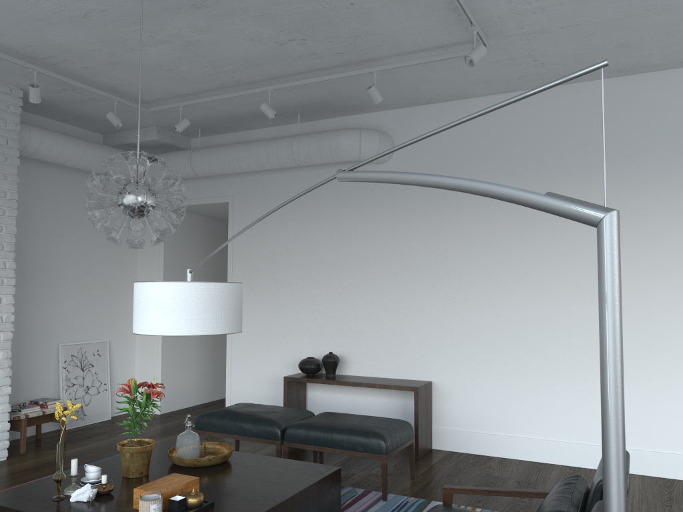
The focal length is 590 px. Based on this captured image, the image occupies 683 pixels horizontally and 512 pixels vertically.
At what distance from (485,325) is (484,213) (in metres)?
1.00

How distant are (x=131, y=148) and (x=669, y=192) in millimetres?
5518

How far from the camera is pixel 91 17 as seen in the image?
3871mm

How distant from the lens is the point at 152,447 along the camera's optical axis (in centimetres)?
331

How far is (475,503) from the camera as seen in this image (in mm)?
4029

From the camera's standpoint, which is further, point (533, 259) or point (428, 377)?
point (428, 377)

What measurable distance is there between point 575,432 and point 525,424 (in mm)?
396

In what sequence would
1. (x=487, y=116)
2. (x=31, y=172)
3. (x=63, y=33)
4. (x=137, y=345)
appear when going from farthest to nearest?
(x=137, y=345) → (x=31, y=172) → (x=487, y=116) → (x=63, y=33)

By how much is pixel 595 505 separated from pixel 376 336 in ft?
12.1

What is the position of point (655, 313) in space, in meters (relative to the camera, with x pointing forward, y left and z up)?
(4.69, -2.49, -0.45)

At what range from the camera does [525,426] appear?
16.7 ft

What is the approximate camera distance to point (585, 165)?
4985mm

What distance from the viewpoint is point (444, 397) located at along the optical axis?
541 centimetres

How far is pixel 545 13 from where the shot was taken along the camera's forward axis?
3796mm

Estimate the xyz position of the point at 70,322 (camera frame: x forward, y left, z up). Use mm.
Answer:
(6316, 2895, -709)

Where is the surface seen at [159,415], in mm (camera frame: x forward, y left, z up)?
(6844, 2103, -1848)

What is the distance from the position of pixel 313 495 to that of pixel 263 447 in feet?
7.85

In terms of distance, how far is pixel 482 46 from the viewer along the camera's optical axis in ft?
12.5

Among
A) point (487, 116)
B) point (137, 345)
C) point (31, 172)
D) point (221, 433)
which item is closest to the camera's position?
point (221, 433)

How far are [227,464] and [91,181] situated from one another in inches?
71.1

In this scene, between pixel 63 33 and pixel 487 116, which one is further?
pixel 487 116

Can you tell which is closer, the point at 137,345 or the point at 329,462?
the point at 329,462

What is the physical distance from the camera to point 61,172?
6266mm
